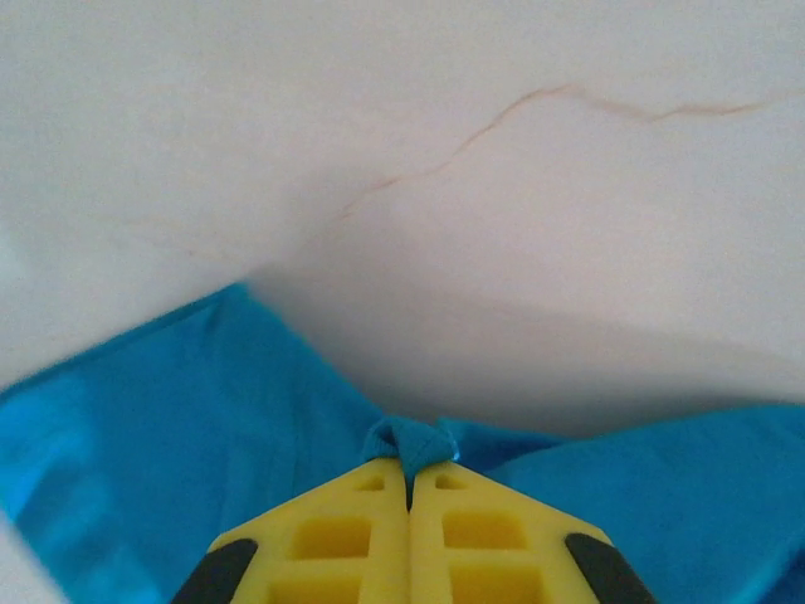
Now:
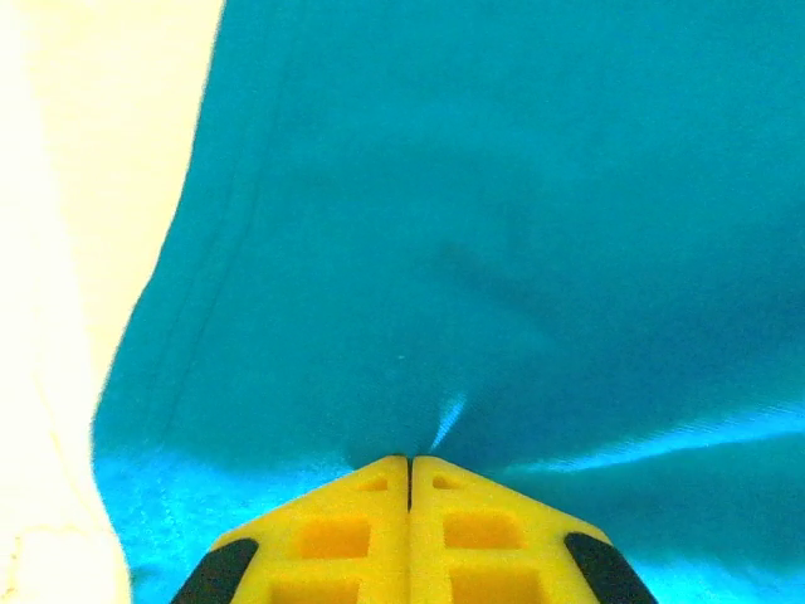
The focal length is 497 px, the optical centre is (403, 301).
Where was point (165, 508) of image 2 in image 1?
out of view
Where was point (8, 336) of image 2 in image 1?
out of view
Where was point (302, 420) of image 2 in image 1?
out of view
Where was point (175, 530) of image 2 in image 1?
out of view
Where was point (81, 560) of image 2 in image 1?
out of view
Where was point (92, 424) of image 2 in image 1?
out of view
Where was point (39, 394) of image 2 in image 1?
out of view
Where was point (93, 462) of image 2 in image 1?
out of view
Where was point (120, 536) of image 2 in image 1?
out of view
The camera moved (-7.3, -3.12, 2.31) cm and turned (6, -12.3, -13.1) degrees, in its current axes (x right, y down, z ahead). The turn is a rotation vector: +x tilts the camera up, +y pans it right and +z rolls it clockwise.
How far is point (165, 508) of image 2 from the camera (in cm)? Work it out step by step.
In image 1: out of view, so can't triangulate
Depth ≈ 13.0 cm
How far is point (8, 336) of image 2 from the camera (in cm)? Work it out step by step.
In image 1: out of view, so can't triangulate
Depth ≈ 13.8 cm
